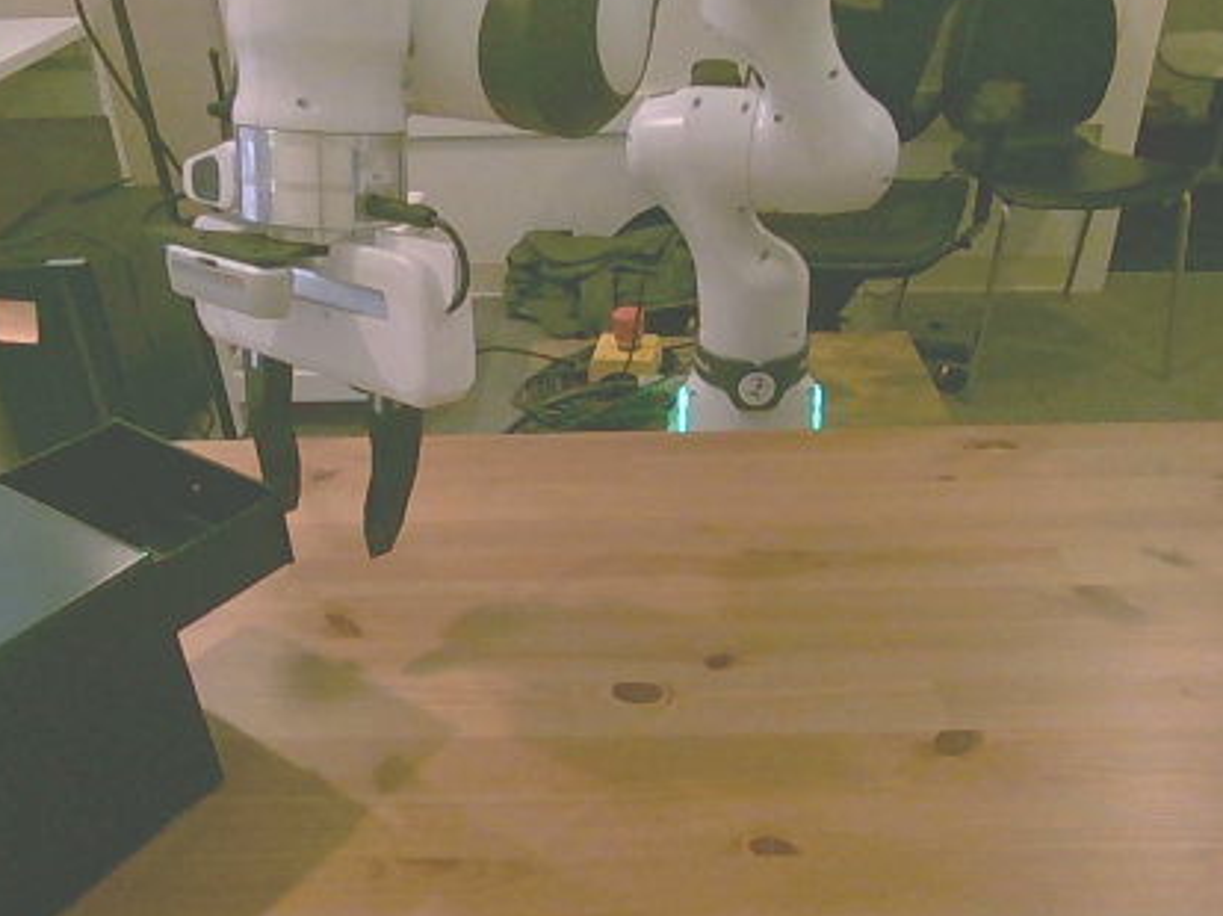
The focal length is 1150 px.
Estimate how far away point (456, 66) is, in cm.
58.2
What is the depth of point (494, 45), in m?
0.562
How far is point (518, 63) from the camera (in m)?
0.558
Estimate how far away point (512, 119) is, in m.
0.597
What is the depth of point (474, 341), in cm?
57.1
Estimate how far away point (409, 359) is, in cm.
55.8
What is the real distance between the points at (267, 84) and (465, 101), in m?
0.106
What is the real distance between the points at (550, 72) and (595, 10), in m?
0.035
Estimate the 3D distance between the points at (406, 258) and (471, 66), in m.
0.113
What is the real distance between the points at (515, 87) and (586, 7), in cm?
5.1
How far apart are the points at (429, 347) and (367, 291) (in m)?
0.049
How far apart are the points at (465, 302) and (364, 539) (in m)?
0.149
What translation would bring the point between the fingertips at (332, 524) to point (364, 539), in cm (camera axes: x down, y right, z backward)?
0.8, 2.6, 3.6
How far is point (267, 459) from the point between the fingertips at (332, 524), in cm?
5.5
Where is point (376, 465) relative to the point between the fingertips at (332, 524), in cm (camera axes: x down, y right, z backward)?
-3.1, 3.6, 5.9
